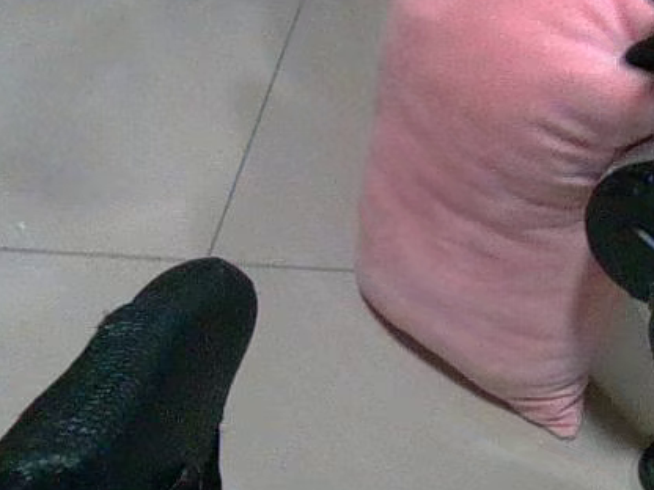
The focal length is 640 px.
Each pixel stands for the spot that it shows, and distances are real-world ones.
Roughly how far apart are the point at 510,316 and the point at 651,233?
0.655 feet

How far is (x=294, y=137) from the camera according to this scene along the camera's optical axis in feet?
2.756

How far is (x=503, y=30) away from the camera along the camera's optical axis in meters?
0.383

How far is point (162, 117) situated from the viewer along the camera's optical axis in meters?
0.891

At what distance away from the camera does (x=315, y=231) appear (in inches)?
29.55

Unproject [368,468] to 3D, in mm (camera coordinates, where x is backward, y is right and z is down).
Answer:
(-578, 39, 202)

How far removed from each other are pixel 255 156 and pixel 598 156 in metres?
0.522

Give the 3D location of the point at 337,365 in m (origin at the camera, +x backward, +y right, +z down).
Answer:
(-0.643, 0.012, 0.120)

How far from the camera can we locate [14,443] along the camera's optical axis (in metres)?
0.064

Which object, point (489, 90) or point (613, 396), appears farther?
point (613, 396)

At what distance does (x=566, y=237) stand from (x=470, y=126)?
0.339 ft

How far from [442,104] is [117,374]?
39.5 cm

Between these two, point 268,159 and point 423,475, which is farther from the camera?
point 268,159

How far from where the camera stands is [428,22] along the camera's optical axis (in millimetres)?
426

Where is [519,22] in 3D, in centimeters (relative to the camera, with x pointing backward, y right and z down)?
(-37.5, 11.6, -13.3)

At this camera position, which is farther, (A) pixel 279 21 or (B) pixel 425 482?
(A) pixel 279 21

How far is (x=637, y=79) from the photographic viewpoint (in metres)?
0.341

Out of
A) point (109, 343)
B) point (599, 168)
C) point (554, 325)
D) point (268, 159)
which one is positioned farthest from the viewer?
point (268, 159)

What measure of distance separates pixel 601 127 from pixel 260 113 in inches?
22.62

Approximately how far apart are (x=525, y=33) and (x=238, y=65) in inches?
24.52

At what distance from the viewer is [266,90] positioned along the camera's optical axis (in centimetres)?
89.6

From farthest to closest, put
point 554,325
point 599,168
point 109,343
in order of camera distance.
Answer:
point 554,325 > point 599,168 > point 109,343

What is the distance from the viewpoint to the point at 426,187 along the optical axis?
482 mm
